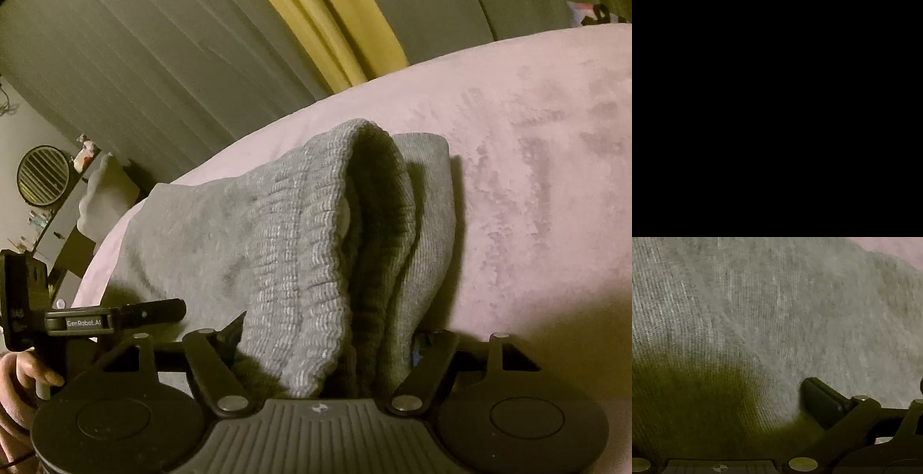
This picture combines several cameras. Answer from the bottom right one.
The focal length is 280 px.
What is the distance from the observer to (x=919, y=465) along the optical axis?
0.066m

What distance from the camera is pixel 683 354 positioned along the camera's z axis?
9.2cm

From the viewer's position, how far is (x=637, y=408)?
0.081 m

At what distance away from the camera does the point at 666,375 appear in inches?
3.45

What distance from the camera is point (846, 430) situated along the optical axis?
3.41 inches

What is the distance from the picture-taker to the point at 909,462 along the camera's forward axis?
6.8 centimetres

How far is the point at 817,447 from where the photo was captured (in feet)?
0.257

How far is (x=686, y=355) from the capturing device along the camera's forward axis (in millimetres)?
92

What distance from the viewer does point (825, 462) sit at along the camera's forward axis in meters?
0.073
